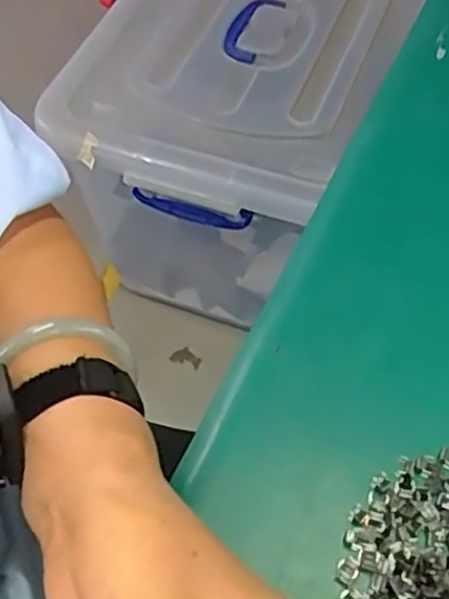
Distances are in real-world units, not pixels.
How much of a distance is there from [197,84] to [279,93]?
12.6 cm

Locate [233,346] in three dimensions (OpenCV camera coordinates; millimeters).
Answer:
(17, 82, 1268)

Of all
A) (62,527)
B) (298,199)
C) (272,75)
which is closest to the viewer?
(62,527)

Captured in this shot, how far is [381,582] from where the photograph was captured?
286 millimetres

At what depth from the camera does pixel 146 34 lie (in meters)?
1.08

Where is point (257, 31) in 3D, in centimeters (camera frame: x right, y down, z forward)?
(4.9, -39.0, 104.5)

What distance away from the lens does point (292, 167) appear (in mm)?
898

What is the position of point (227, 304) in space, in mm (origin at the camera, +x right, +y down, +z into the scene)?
(5, 8, 1185)

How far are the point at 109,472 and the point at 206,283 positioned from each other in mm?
946

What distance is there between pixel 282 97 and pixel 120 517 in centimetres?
82.9

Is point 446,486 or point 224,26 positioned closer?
point 446,486

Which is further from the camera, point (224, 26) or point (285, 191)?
point (224, 26)

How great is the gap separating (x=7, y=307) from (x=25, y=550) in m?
0.15

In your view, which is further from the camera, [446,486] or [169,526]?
[446,486]

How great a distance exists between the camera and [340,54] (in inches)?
41.47

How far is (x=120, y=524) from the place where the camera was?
0.730 ft

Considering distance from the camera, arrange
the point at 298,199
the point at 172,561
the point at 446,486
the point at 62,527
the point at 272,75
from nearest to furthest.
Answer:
the point at 172,561 < the point at 62,527 < the point at 446,486 < the point at 298,199 < the point at 272,75

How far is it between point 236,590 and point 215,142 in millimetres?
766

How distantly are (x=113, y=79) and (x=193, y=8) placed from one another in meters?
0.21

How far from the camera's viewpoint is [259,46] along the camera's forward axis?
40.34 inches

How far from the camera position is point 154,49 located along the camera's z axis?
1.06 m

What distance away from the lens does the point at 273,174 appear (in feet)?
2.91

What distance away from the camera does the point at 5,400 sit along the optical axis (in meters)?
0.26
